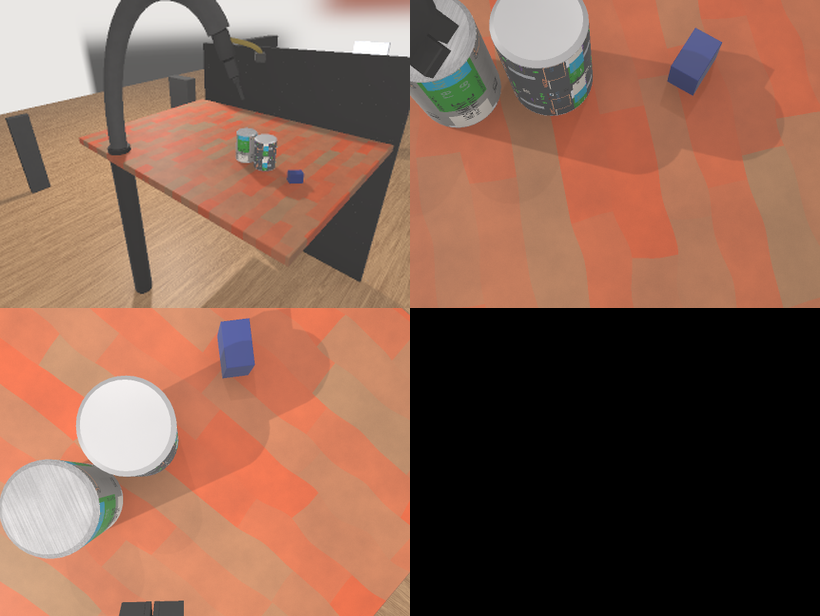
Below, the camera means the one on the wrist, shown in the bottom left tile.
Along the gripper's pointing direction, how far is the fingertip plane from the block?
Approximately 262 mm
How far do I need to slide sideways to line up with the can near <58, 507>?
80 mm to the left
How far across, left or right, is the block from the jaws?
62 mm to the right
